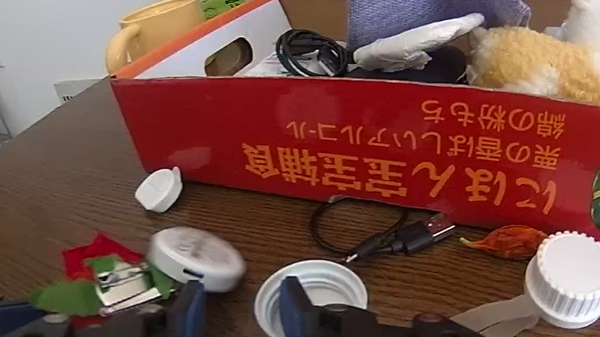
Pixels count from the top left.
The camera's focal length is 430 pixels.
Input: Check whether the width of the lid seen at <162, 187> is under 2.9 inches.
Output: yes
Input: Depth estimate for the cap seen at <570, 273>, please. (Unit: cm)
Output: The depth is 12.7 centimetres.
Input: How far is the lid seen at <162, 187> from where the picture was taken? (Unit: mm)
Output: That's 251 millimetres.
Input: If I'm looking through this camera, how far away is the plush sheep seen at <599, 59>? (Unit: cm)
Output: I'd estimate 15.4 centimetres.
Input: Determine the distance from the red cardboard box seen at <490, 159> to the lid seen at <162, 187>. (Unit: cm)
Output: That's roughly 17.7 centimetres.
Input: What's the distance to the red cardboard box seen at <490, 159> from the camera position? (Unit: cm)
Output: 15.4 centimetres from the camera.
